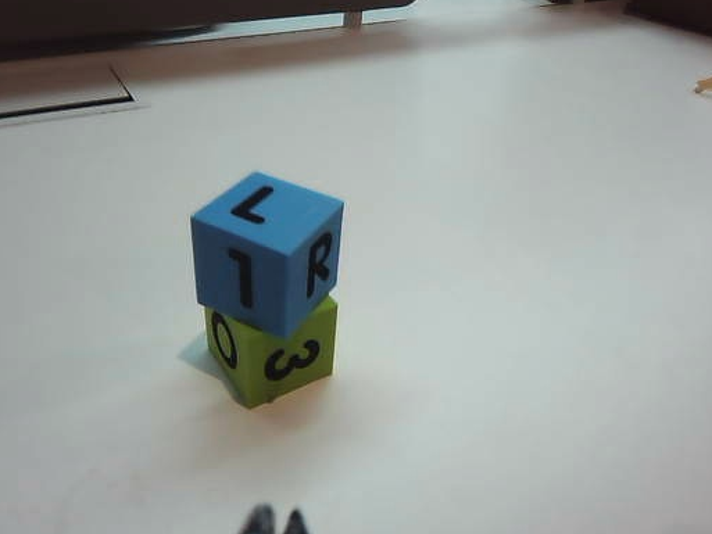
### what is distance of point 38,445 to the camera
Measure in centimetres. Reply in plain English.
In this image, the depth of point 38,445 is roughly 28.6 centimetres.

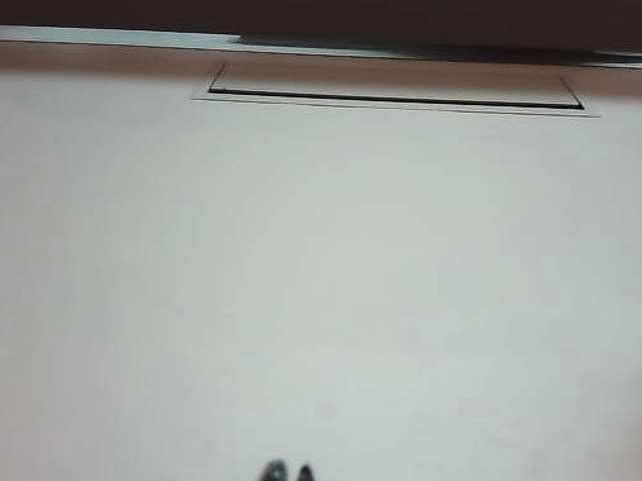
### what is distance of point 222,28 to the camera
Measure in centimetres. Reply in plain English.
In this image, the depth of point 222,28 is roughly 67.2 centimetres.

